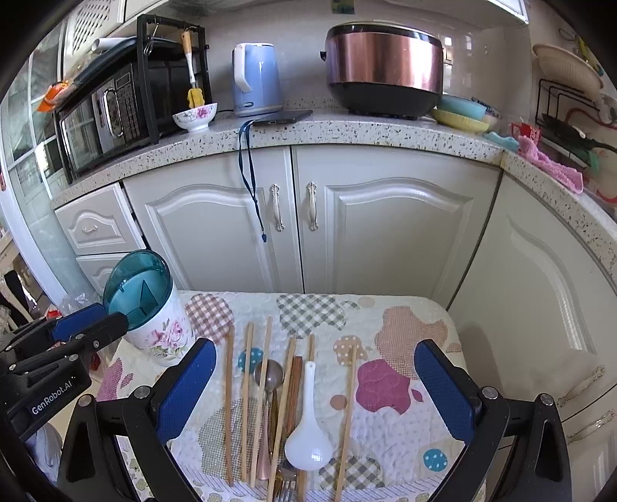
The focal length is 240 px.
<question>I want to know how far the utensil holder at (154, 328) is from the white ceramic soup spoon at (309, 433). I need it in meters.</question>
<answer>Somewhere around 0.22 metres.</answer>
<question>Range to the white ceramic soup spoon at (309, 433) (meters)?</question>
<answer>The white ceramic soup spoon at (309, 433) sits about 0.23 metres away.</answer>
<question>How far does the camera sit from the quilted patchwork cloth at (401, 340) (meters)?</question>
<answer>Roughly 0.33 metres.</answer>
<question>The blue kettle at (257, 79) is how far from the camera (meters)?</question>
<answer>Its depth is about 0.50 metres.</answer>
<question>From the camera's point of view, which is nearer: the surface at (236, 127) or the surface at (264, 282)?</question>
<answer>The surface at (236, 127), it seems.</answer>
